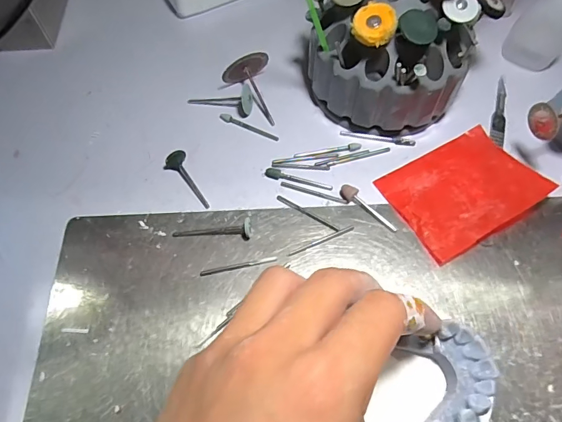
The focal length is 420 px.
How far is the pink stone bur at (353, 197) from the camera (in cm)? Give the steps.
Edges: (339, 191), (397, 229)
Real size ≈ 4.2 cm
Size in pixels = √((397 - 339)² + (229 - 191)²) = 69 px
Depth = focal length · real size / size in pixels = 420 · 4.2 / 69 = 25.6 cm
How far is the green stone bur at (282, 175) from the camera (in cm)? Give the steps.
Edges: (265, 170), (332, 190)
Real size ≈ 4.4 cm
Size in pixels = √((332 - 265)² + (190 - 170)²) = 70 px
Depth = focal length · real size / size in pixels = 420 · 4.4 / 70 = 26.4 cm
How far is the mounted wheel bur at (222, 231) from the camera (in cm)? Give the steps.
Edges: (172, 236), (250, 220)
Real size ≈ 4.7 cm
Size in pixels = √((250 - 172)² + (236 - 220)²) = 80 px
Depth = focal length · real size / size in pixels = 420 · 4.7 / 80 = 24.7 cm
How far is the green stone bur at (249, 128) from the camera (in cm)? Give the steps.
Edges: (220, 114), (278, 141)
Real size ≈ 4.3 cm
Size in pixels = √((278 - 220)² + (141 - 114)²) = 64 px
Depth = focal length · real size / size in pixels = 420 · 4.3 / 64 = 28.2 cm
